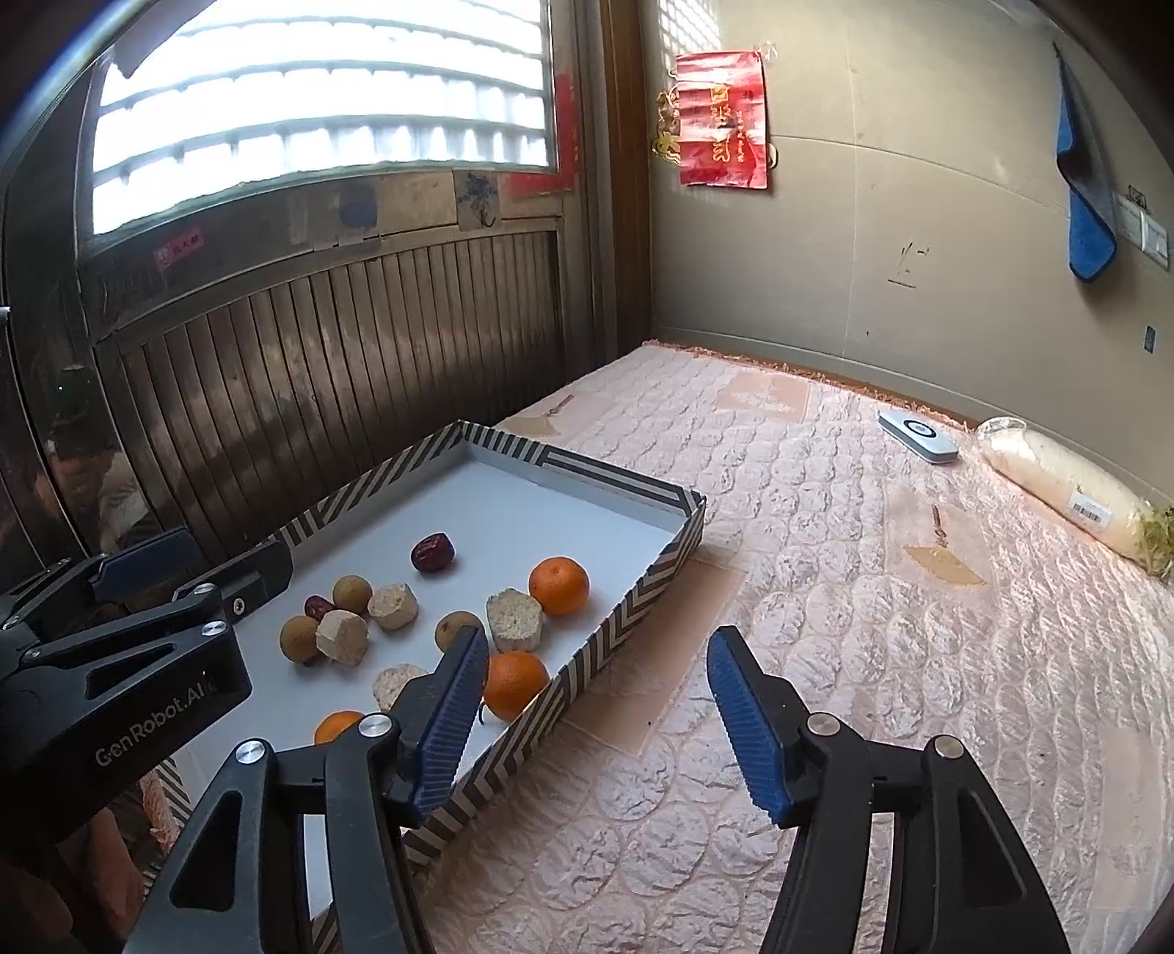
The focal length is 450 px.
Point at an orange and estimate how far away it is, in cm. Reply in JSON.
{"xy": [560, 584], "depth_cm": 22.8}
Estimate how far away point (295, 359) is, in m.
0.337
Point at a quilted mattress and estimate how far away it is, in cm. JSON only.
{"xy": [923, 601], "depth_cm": 23.0}
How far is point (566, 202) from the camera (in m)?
0.569
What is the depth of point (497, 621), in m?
0.218
